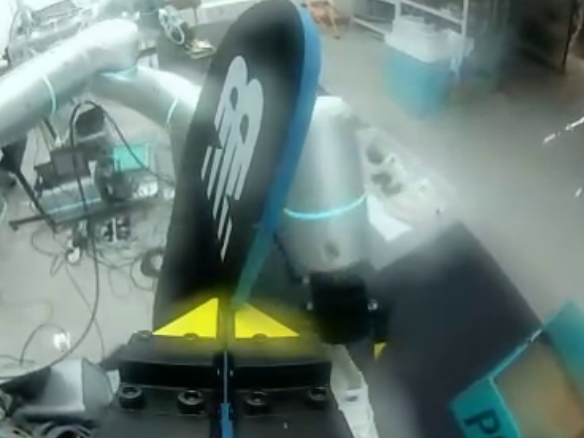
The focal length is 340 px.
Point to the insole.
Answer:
(234, 159)

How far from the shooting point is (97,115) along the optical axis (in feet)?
6.675

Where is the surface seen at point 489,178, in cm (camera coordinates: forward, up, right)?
(213.8, 24.1, 146.5)

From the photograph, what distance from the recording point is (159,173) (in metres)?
2.068

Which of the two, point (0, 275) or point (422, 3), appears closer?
point (0, 275)

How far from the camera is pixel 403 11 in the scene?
3434 millimetres

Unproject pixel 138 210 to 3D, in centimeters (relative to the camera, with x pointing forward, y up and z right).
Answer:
(195.6, 4.2, -95.9)

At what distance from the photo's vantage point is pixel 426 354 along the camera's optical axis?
1.992 ft

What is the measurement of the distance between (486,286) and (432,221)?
0.218 metres

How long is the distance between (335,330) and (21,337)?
1.805 meters

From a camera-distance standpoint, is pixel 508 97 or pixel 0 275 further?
pixel 508 97

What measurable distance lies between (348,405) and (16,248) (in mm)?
2313

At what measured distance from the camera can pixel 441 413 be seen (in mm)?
518

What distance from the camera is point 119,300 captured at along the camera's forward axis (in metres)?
1.528

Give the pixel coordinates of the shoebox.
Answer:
(527, 403)

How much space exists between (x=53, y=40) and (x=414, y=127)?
2.652m

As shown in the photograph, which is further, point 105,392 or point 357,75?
point 357,75

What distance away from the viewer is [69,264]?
166.5 centimetres

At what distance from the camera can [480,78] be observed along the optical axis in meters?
3.022
